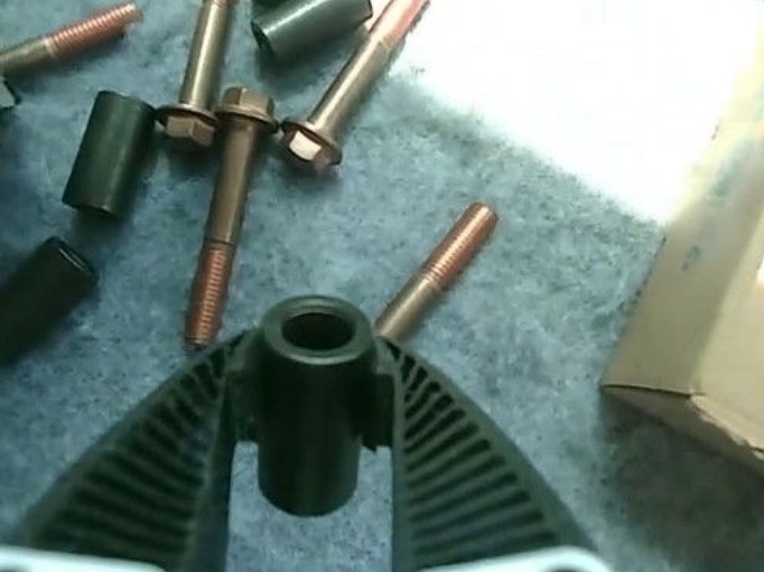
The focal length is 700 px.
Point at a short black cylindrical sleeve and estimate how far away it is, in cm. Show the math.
Position in the image: (305, 426)
Edge pixels: (315, 297), (315, 515)
Span in the image = 515 - 297 = 218 px
Real span ≈ 3.8 cm
Distance = focal length · real span / span in the image = 700 · 3.8 / 218 = 12.2 cm
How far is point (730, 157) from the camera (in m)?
0.193
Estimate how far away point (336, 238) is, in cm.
20.7
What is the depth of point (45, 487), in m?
0.190
